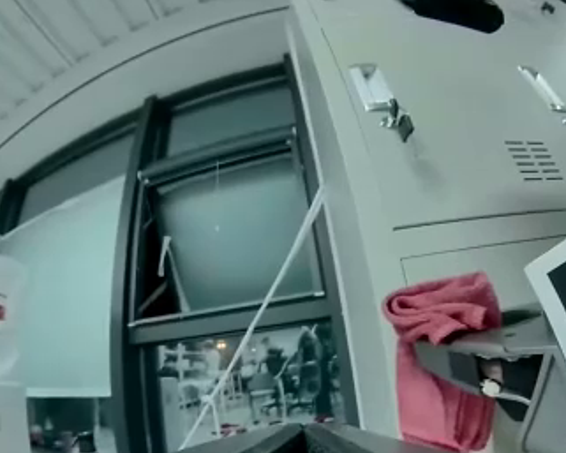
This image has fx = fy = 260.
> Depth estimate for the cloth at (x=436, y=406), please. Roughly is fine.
14 cm.
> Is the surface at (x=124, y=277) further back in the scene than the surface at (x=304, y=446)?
Yes.
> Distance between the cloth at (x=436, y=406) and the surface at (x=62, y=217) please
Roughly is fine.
208 cm.
